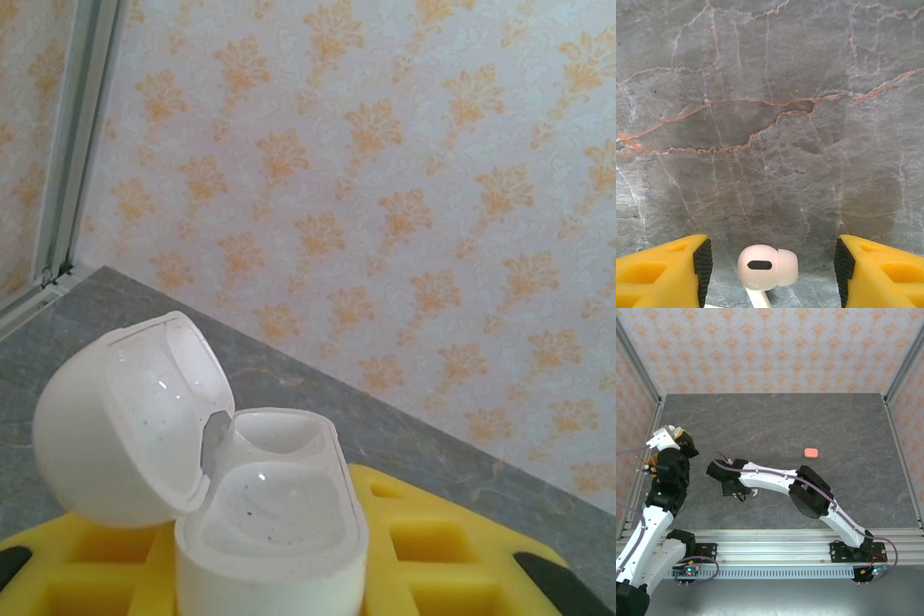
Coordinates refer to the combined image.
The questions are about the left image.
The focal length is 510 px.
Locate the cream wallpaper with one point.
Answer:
[436,193]

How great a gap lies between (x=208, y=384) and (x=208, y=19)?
0.497 metres

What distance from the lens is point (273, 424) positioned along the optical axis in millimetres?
94

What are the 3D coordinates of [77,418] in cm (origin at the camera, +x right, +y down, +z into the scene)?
(-2.8, 1.4, 5.9)

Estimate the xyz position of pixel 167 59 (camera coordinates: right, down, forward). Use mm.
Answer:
(-144, -255, 505)

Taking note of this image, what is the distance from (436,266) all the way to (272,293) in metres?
0.187

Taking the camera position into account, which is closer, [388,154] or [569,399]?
[388,154]

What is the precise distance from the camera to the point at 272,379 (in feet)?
1.916

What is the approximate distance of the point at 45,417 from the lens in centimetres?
6.1

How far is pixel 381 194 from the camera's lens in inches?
20.94

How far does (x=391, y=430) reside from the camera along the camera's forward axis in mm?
603

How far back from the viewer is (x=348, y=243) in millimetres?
561

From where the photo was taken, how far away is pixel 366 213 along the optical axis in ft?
1.783

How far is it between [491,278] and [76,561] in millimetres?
542

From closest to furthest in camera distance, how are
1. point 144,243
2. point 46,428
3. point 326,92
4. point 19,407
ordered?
1. point 46,428
2. point 19,407
3. point 326,92
4. point 144,243

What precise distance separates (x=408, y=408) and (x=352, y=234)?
0.237 m

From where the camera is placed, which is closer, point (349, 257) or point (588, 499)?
point (349, 257)

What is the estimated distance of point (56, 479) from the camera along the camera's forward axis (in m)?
0.061

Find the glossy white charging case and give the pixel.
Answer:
[244,502]
